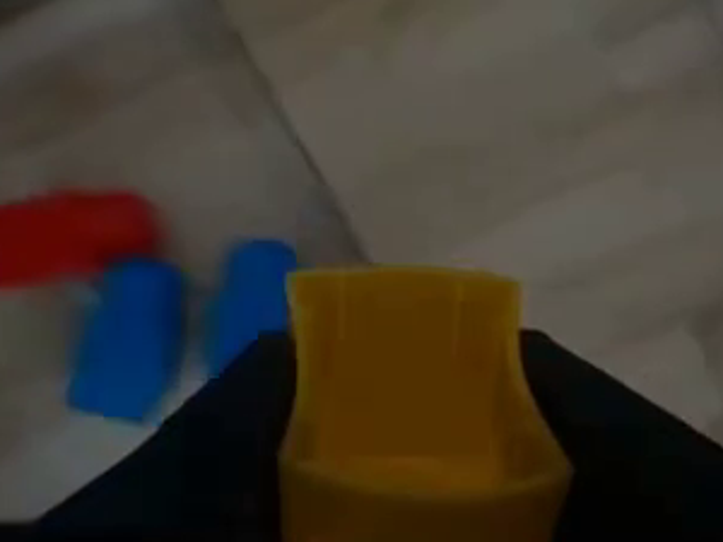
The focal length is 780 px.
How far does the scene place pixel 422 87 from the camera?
0.33 metres

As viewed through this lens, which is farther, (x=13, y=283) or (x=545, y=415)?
(x=13, y=283)

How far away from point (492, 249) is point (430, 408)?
236mm

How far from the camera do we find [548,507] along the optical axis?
0.276ft

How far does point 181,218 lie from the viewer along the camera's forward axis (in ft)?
1.05

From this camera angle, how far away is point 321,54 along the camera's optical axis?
0.32 m

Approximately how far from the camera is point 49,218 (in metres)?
0.28

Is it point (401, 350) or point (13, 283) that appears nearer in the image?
point (401, 350)

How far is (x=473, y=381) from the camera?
0.10 m

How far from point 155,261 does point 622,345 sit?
19.5 cm

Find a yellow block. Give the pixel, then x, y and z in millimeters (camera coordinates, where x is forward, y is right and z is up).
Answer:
[406, 432], at (97, 5, -20)

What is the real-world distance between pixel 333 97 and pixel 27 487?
0.20m

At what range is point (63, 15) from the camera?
1.039 ft

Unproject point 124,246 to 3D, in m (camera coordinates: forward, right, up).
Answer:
(0.295, -0.091, 0.009)

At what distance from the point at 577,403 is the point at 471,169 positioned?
0.25 metres

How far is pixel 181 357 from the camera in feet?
1.02

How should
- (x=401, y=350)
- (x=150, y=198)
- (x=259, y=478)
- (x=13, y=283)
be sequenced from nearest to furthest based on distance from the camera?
(x=259, y=478) → (x=401, y=350) → (x=13, y=283) → (x=150, y=198)

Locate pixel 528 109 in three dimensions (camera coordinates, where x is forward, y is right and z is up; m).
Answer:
(0.328, 0.070, 0.068)
